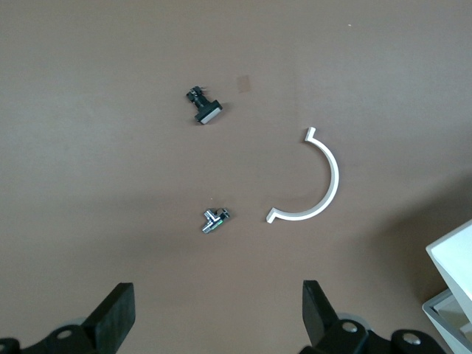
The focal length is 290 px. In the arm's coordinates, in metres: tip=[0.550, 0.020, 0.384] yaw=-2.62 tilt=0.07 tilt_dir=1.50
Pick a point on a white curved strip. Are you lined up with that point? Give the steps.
White curved strip: pixel (334, 180)
Where the gripper would land: (240, 183)
Error right in the picture ≈ 0.174 m
Error up in the picture ≈ 0.005 m
Picture right, in the arm's axes = (cos(yaw), sin(yaw)) = (cos(-2.62), sin(-2.62)) = (-0.867, -0.498)
Picture up, in the arm's axes = (-sin(yaw), cos(yaw)) = (0.498, -0.867)
Move = error right × picture right + error up × picture up = 0.174 × (-0.867, -0.498) + 0.005 × (0.498, -0.867) = (-0.148, -0.091) m
Target = tip + move = (0.550, 0.020) + (-0.148, -0.091) = (0.402, -0.071) m
Distance to move = √((-0.148)² + (-0.091)²) = 0.174 m
Lined up (within 0.02 m)? 0.174 ≥ 0.02, so no
